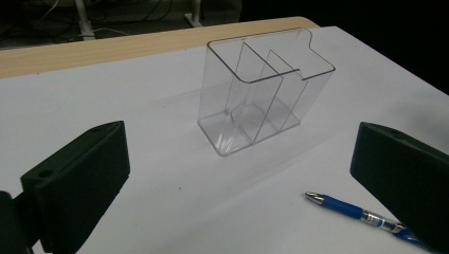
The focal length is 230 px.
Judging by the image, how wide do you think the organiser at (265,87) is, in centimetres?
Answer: 14.2 centimetres
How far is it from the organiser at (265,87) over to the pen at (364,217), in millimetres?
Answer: 160 millimetres
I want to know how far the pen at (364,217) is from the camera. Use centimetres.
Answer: 22.0 centimetres
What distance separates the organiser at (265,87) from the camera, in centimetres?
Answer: 18.9 centimetres
